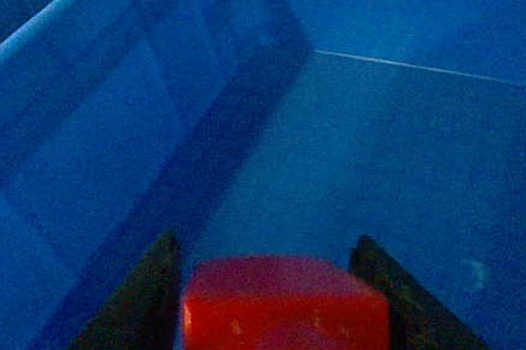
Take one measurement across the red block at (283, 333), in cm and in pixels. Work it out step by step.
Real span ≈ 3.2 cm
Edges: (182, 333), (389, 333)
Span in pixels = 389 - 182 = 207 px
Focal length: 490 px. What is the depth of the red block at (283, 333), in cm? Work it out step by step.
Depth = focal length × real span / span in pixels = 490 × 3.2 / 207 = 7.6 cm
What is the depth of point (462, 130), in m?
0.35
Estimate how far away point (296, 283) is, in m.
0.08
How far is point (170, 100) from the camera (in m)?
0.38
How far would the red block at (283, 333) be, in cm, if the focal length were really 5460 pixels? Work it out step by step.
Depth = focal length × real span / span in pixels = 5460 × 3.2 / 207 = 84.4 cm
